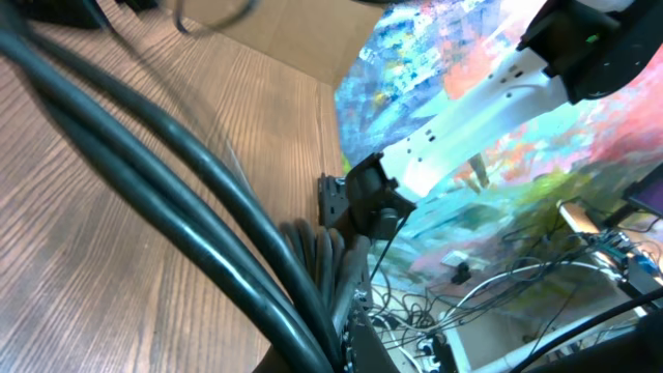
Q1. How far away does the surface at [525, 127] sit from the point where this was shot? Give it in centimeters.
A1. 109.7 centimeters

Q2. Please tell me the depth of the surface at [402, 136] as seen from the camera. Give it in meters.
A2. 1.072 meters

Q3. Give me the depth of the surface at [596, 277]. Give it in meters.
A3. 1.224 meters

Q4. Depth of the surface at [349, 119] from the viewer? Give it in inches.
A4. 40.1 inches

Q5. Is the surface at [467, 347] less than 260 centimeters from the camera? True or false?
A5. True

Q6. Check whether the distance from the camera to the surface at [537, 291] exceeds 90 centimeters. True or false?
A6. True

